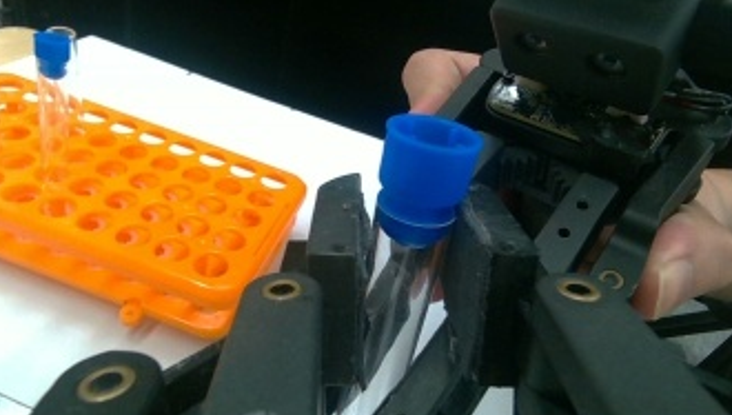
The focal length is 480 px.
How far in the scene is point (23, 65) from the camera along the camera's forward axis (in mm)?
448

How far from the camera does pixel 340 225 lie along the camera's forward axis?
0.278 ft

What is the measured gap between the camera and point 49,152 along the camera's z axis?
271mm

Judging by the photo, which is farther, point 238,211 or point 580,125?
point 238,211

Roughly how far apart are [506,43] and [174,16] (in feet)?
4.115

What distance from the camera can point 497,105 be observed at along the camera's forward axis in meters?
0.140

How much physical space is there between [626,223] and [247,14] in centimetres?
114.0

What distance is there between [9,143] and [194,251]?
14.2 cm

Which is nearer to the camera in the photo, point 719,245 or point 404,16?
point 719,245

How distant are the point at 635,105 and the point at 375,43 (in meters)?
0.961

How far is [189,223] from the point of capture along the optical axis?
0.272 metres

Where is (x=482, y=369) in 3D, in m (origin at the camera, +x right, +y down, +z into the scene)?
(0.019, 0.027, 0.080)

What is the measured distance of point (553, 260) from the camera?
0.116 meters

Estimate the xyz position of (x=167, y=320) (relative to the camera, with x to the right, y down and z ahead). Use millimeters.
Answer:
(-106, 60, 252)

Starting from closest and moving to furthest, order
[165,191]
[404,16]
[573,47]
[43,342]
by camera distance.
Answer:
[573,47]
[43,342]
[165,191]
[404,16]

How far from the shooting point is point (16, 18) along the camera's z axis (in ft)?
3.931

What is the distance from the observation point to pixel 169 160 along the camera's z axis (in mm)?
312

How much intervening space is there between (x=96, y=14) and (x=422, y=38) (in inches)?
35.16

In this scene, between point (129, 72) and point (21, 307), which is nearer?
point (21, 307)

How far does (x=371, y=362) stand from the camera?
0.091 m

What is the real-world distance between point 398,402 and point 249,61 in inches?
46.06

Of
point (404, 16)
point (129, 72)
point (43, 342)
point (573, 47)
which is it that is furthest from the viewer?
point (404, 16)

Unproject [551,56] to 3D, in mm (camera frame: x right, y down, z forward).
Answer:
(45, -37, 118)
